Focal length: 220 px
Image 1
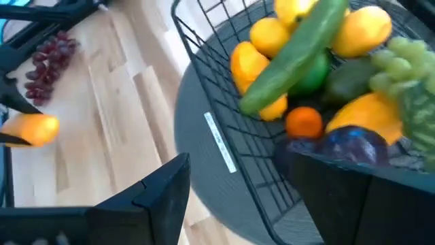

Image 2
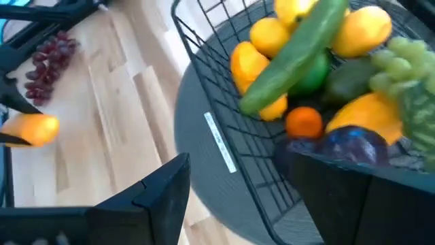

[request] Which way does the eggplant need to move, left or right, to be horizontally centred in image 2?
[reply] Left.
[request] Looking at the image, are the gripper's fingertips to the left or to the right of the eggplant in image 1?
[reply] Left.
